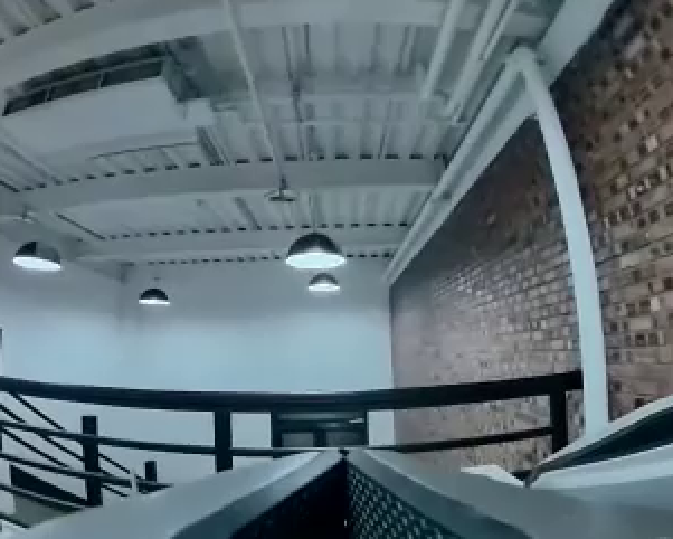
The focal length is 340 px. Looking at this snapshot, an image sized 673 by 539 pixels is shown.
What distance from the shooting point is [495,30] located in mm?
1390

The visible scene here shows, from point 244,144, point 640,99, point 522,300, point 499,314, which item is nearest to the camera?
point 640,99

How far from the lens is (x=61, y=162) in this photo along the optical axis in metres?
2.781

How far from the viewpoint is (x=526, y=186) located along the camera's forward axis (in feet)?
5.957

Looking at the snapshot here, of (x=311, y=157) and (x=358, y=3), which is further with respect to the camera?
(x=311, y=157)

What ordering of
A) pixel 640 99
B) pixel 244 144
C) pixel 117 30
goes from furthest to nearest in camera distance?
pixel 244 144 → pixel 117 30 → pixel 640 99

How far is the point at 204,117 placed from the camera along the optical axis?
209.0 cm

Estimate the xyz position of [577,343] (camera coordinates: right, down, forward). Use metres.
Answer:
(1.144, 0.341, 1.371)

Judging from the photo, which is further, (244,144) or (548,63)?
(244,144)

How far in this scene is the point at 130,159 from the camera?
119.65 inches

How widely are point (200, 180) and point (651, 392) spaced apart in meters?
3.678

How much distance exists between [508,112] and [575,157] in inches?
27.55

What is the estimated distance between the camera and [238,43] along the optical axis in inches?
58.55

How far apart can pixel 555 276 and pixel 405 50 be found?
1673 mm

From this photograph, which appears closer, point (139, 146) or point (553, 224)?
point (553, 224)

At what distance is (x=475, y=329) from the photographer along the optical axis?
8.558 feet

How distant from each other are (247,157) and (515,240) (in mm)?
2536

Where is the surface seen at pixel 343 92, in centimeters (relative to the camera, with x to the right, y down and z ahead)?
(4.1, -118.8, 213.9)

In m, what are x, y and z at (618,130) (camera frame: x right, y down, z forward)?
(1.115, -0.570, 1.065)

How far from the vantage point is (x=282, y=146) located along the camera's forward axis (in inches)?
122.10

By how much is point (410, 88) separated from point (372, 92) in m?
0.301

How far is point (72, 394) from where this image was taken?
1.240 metres

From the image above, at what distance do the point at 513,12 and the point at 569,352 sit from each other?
5.447 ft
